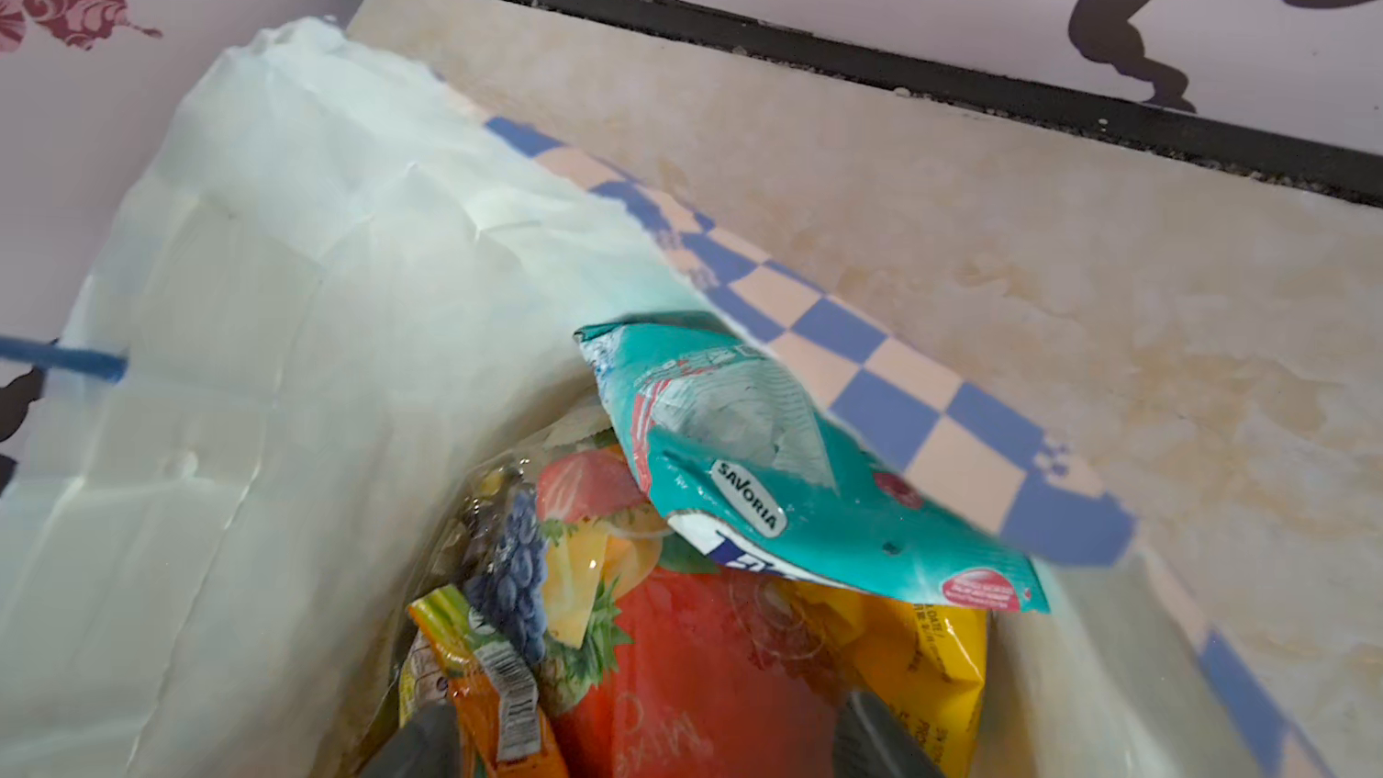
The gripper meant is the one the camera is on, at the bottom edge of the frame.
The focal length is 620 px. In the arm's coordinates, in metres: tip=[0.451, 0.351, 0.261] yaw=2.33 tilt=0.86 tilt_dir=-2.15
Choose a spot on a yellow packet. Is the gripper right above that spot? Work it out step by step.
Yellow packet: at (910, 648)
Where the gripper would land: (731, 690)
Error right in the picture ~ 0.054 m
Error up in the picture ~ 0.011 m
Picture right, in the arm's axes = (cos(yaw), sin(yaw)) = (cos(2.33), sin(2.33)) = (-0.688, 0.725)
Picture up, in the arm's axes = (-sin(yaw), cos(yaw)) = (-0.725, -0.688)
Move = error right * picture right + error up * picture up = 0.054 * (-0.688, 0.725) + 0.011 * (-0.725, -0.688) = (-0.045, 0.032) m
New position = tip + move = (0.451, 0.351) + (-0.045, 0.032) = (0.406, 0.383) m
Length of the move = sqrt((-0.045)**2 + 0.032**2) = 0.055 m
Lined up (within 0.02 m)? 0.055 >= 0.02, so no
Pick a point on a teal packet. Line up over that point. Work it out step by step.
Teal packet: at (757, 479)
Where the gripper would land: (731, 690)
Error right in the picture ~ 0.014 m
Error up in the picture ~ 0.049 m
Picture right, in the arm's axes = (cos(yaw), sin(yaw)) = (cos(2.33), sin(2.33)) = (-0.688, 0.725)
Picture up, in the arm's axes = (-sin(yaw), cos(yaw)) = (-0.725, -0.688)
Move = error right * picture right + error up * picture up = 0.014 * (-0.688, 0.725) + 0.049 * (-0.725, -0.688) = (-0.045, -0.024) m
New position = tip + move = (0.451, 0.351) + (-0.045, -0.024) = (0.406, 0.327) m
Length of the move = sqrt((-0.045)**2 + (-0.024)**2) = 0.051 m
Lined up before the move (within 0.02 m)? 0.051 >= 0.02, so no
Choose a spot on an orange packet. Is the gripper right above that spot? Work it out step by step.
Orange packet: at (513, 766)
Where the gripper would land: (731, 690)
Error right in the picture ~ -0.067 m
Error up in the picture ~ -0.021 m
Picture right, in the arm's axes = (cos(yaw), sin(yaw)) = (cos(2.33), sin(2.33)) = (-0.688, 0.725)
Picture up, in the arm's axes = (-sin(yaw), cos(yaw)) = (-0.725, -0.688)
Move = error right * picture right + error up * picture up = -0.067 * (-0.688, 0.725) + (-0.021) * (-0.725, -0.688) = (0.061, -0.034) m
New position = tip + move = (0.451, 0.351) + (0.061, -0.034) = (0.512, 0.317) m
Length of the move = sqrt(0.061**2 + (-0.034)**2) = 0.070 m
Lined up (within 0.02 m)? 0.070 >= 0.02, so no
